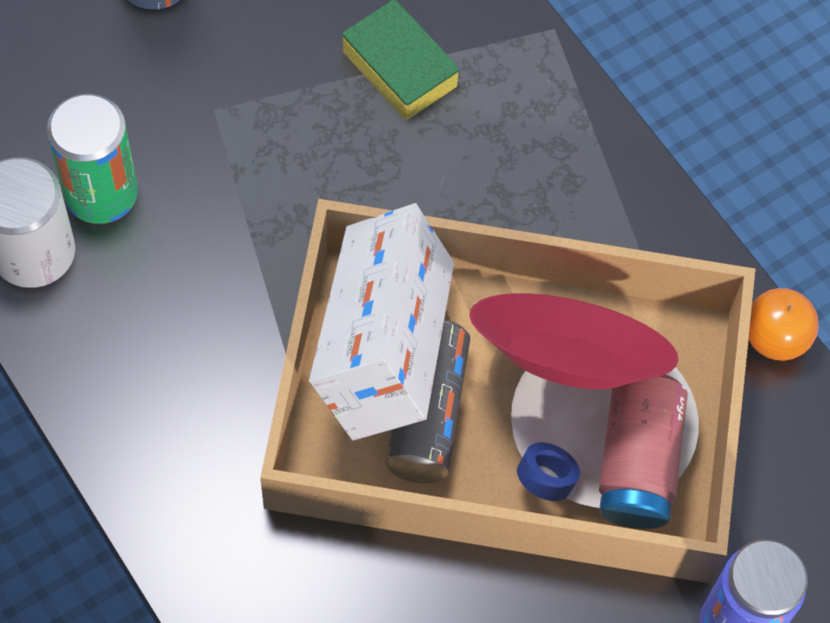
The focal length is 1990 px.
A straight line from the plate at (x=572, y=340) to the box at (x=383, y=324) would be 0.2 metres long.
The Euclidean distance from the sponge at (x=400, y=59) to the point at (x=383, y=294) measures 0.3 metres.
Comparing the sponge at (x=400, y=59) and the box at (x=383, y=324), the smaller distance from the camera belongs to the box.
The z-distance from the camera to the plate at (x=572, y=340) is 1.7 metres.
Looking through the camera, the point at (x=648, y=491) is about 1.6 metres away.
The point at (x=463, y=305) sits 1.8 metres from the camera.
